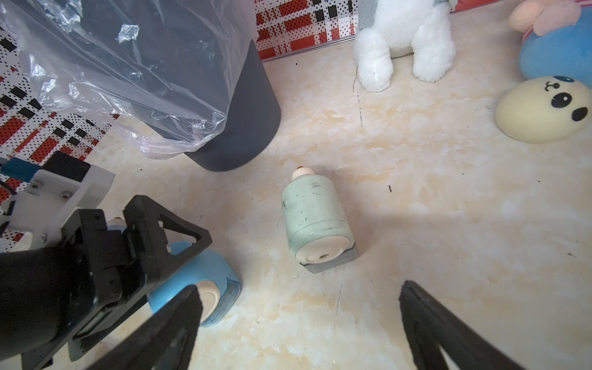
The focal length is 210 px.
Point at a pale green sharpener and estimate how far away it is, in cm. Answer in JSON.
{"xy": [321, 244], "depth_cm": 16.7}
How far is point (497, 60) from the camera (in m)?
0.30
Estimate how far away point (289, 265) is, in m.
0.25
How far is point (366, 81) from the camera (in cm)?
34.4
